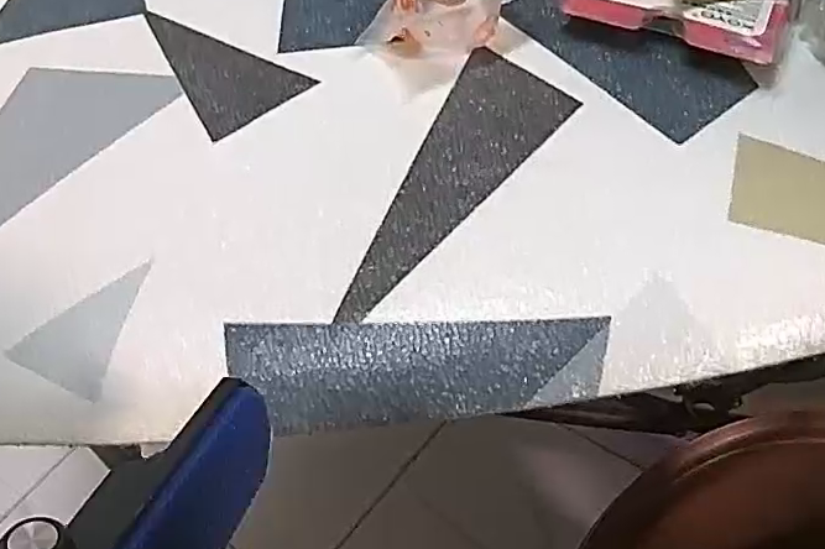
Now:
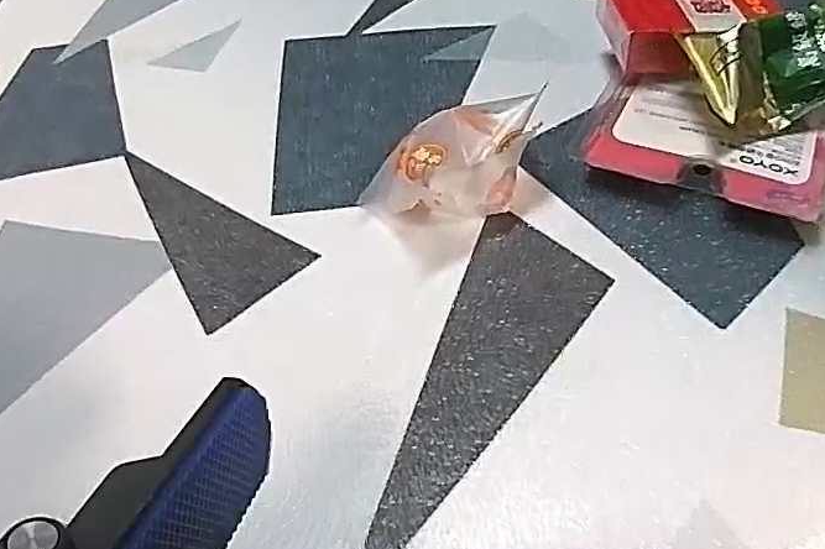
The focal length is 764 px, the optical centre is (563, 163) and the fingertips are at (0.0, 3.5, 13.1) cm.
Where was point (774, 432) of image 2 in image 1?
[723, 226]
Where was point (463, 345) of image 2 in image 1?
[444, 147]
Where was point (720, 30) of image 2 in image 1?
out of view
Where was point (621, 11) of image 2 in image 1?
out of view
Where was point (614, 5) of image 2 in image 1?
out of view
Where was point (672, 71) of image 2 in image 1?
out of view
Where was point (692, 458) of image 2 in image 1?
[645, 242]
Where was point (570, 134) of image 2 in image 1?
out of view
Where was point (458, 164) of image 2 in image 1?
out of view
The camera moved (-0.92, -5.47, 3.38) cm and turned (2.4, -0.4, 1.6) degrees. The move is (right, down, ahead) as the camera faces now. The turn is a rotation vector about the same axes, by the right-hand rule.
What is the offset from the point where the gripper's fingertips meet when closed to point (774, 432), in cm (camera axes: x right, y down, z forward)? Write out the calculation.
In image 1: (723, 226)
Lens distortion: too large to triangulate
Depth by eye ≈ 22.7 cm
Right of the camera ≈ 6.8 cm
Down from the camera ≈ 8.6 cm
From the fingertips = (right, down, depth) - fingertips = (6.8, 8.6, 22.7) - (0.0, 3.5, 13.1) = (6.8, 5.1, 9.6) cm
Between the fingers? no
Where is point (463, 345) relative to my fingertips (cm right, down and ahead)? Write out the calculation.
In image 1: (444, 147)
Lens distortion: small
Corrected for the turn = (444, 147) rotated by (-2.4, 0.4, -1.6) degrees = (449, 182)
Disparity in y = 182 - 345 = -163 px
Pixels from centre = 182 - 163 = 19 px
Depth = (focal length * move down - pixels from centre * move ahead) / disparity = (764 * (-5.47) - 19 * 3.38) / (-163) = (-4179.08 - 64.22) / (-163) = -4243.3 / (-163) = 26.0 cm
Right of the camera ≈ -3.5 cm
Down from the camera ≈ 6.4 cm
From the fingertips = (right, down, depth) - fingertips = (-3.5, 6.4, 26.0) - (0.0, 3.5, 13.1) = (-3.5, 2.9, 12.9) cm
Between the fingers? no
